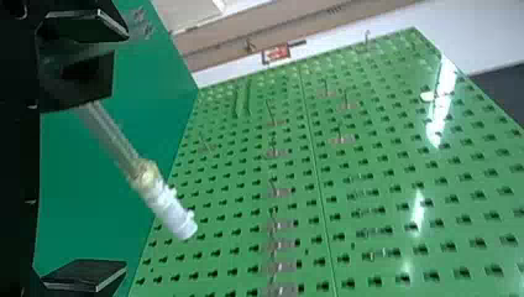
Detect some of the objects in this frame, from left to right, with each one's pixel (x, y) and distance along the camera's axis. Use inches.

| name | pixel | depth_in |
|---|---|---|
| green pegboard | [88, 208] | 23.5 |
| metal pegboard hook | [207, 147] | 37.8 |
| metal pegboard hook | [273, 152] | 33.0 |
| metal pegboard hook | [274, 192] | 28.7 |
| metal pegboard hook | [274, 123] | 37.1 |
| metal pegboard hook | [341, 137] | 31.2 |
| metal pegboard hook | [346, 105] | 34.7 |
| metal pegboard hook | [367, 34] | 44.7 |
| green pegboard | [378, 167] | 26.9 |

